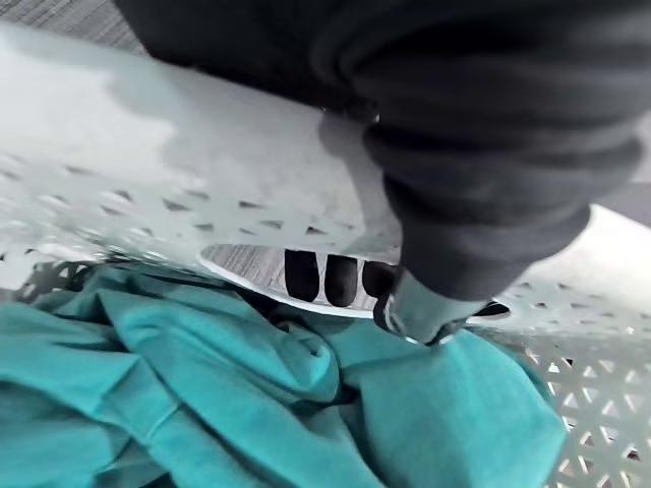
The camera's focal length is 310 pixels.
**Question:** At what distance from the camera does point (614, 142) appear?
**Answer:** 5 cm

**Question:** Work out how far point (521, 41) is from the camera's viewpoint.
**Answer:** 4 cm

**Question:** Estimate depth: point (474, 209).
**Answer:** 5 cm

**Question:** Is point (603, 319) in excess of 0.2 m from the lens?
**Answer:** no

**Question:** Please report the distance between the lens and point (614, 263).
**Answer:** 8 cm

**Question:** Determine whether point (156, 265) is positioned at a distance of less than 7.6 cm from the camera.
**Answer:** no

